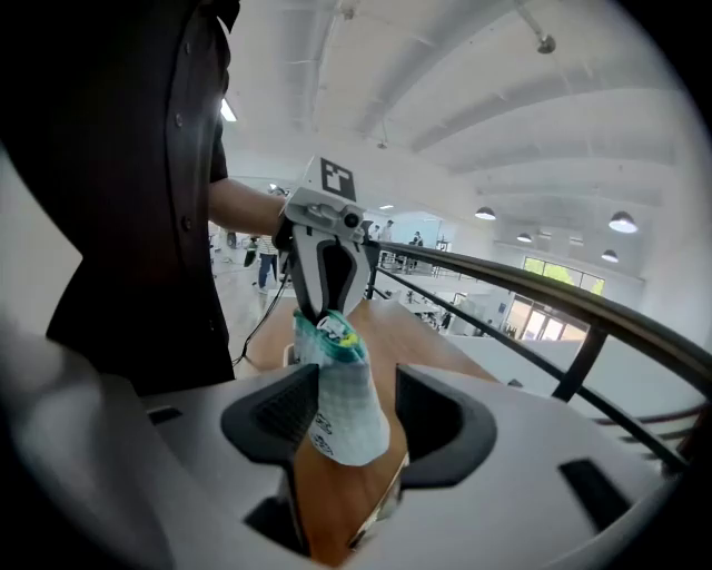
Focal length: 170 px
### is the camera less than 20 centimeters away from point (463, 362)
No

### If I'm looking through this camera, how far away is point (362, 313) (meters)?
0.646 meters

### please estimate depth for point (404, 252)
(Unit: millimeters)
1024 millimeters

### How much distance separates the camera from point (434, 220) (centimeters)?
523.7 centimeters

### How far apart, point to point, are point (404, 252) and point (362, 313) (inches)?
22.2 inches

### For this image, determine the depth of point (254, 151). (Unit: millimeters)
3322 millimeters

